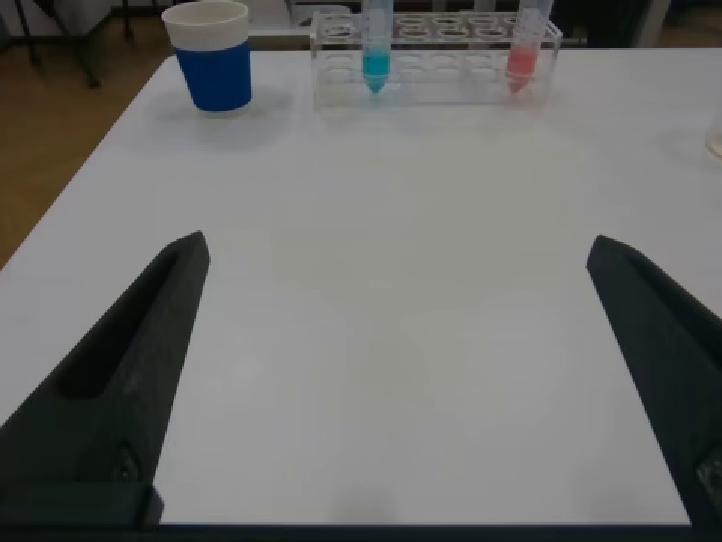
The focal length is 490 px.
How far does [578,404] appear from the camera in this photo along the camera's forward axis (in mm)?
254

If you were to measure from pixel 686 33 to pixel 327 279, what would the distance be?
3398mm

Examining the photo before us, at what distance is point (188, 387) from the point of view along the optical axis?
261mm

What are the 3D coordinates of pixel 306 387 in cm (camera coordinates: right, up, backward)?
(-2.9, -6.3, -26.2)

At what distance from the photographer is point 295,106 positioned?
503 millimetres

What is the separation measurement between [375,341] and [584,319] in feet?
0.421

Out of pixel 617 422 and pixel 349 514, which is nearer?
pixel 349 514

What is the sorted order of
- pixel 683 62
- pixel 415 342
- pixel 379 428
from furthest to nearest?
pixel 683 62 > pixel 415 342 > pixel 379 428

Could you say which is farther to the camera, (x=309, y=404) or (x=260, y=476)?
(x=309, y=404)

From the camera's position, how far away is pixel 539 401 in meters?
0.255

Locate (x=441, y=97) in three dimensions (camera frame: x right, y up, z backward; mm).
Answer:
(85, 184, -514)

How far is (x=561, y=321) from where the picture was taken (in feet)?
0.964

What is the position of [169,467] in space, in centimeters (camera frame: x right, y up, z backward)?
(-9.2, -9.4, -23.1)

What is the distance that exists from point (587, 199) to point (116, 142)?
1.368 feet

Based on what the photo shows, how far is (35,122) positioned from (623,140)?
2.298 meters

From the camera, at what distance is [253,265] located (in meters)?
0.330

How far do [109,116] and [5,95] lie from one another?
60.5 cm

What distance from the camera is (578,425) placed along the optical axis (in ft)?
0.805

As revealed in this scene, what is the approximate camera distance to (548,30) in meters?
0.464

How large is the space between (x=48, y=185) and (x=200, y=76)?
1544mm

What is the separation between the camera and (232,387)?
261 mm

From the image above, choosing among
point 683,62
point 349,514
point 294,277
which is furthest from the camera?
point 683,62

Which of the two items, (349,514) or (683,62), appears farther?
(683,62)
